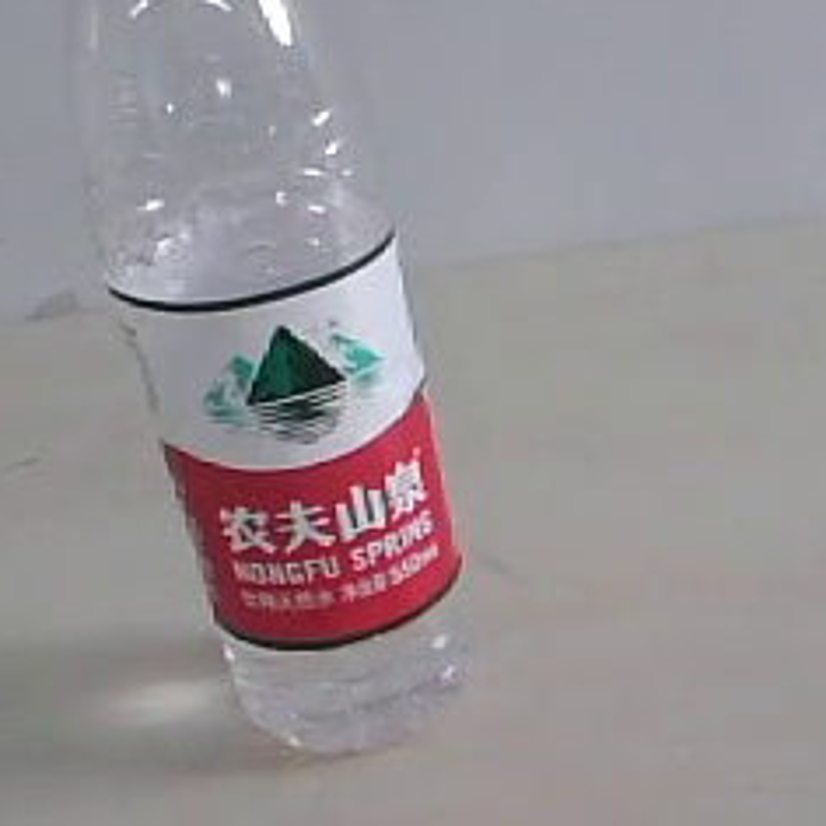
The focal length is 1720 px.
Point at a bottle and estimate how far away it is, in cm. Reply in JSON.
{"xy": [250, 243], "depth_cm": 36.2}
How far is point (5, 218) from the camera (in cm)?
68.3
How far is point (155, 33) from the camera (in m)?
0.348
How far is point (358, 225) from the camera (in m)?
0.375
